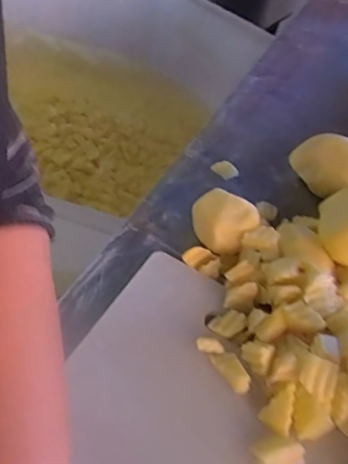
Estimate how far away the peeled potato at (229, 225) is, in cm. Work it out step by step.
Endpoints: (192, 206), (241, 246)
Physical size ~ 5.8 cm
Apparent size = sqrt((241 - 192)**2 + (246 - 206)**2) = 63 px
Focal length ~ 500 px
Distance = focal length * physical size / apparent size = 500 * 5.8 / 63 = 46.0 cm
